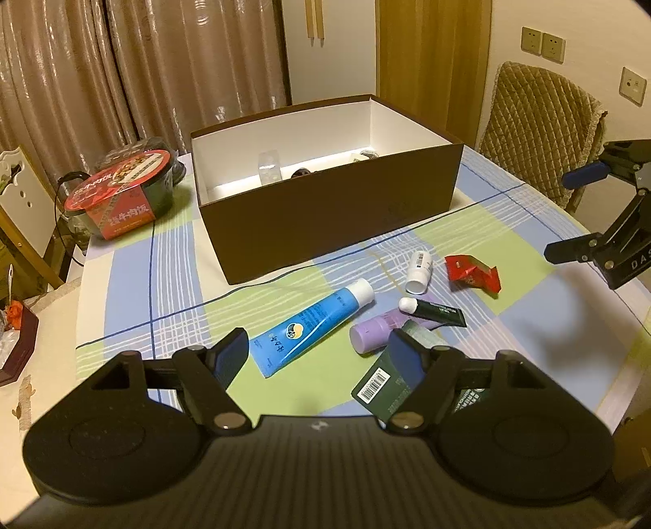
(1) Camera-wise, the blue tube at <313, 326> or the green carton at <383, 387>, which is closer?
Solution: the green carton
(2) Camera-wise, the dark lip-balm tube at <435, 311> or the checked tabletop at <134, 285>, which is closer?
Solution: the dark lip-balm tube
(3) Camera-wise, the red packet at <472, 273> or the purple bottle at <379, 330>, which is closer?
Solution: the purple bottle
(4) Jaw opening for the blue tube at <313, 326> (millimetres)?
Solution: approximately 35 mm
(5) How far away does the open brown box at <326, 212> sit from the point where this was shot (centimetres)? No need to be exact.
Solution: approximately 34 cm
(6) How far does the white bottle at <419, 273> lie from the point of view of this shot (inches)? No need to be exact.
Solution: approximately 12 in
